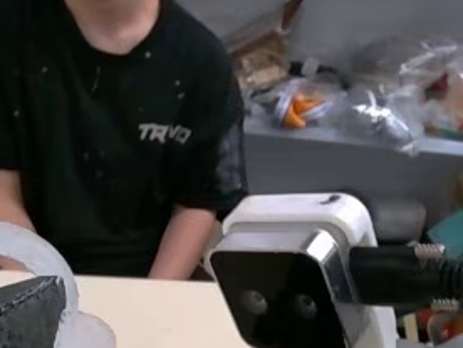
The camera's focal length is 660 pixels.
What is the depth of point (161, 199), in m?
0.963
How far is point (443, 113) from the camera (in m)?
1.488
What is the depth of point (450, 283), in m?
0.174
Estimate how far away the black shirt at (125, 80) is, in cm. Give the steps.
Physical size ≈ 35.8 cm
Edge pixels: (27, 207), (182, 8)
Apparent size = √((182 − 27)² + (207 − 8)²) = 252 px
Depth = focal length × physical size / apparent size = 660 × 35.8 / 252 = 93.8 cm
